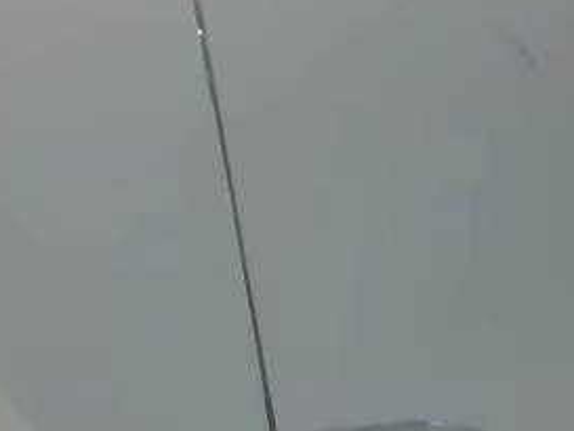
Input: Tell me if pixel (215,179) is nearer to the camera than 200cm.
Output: yes
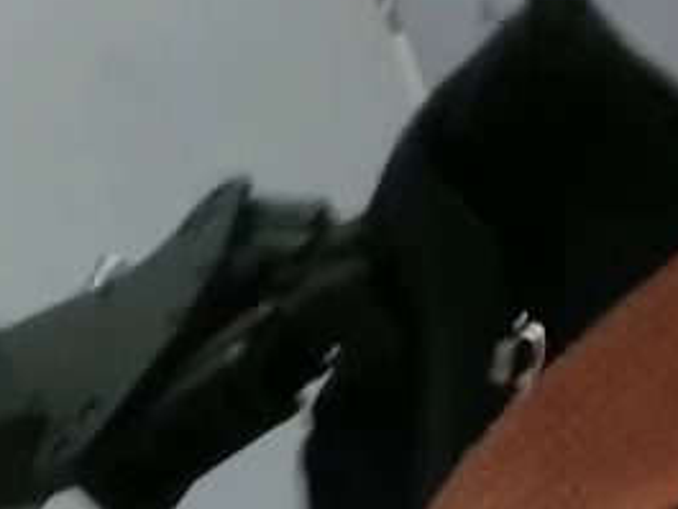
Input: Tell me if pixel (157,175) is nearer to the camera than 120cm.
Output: yes
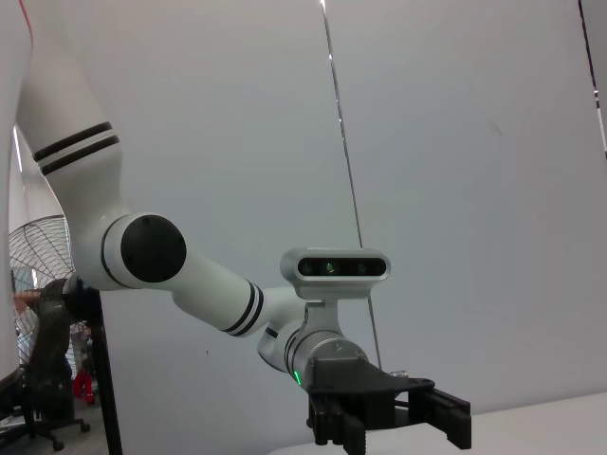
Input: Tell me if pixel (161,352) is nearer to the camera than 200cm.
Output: yes
